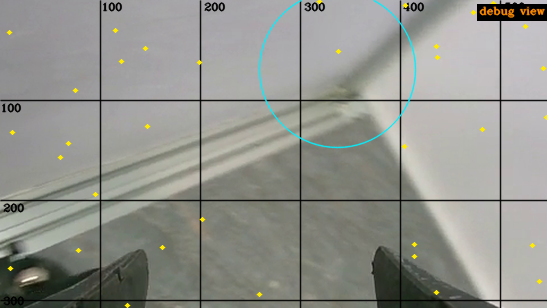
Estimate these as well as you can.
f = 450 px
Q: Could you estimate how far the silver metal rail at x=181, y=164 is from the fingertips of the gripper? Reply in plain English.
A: The distance from the fingertips to the silver metal rail at x=181, y=164 is 15.9 inches.
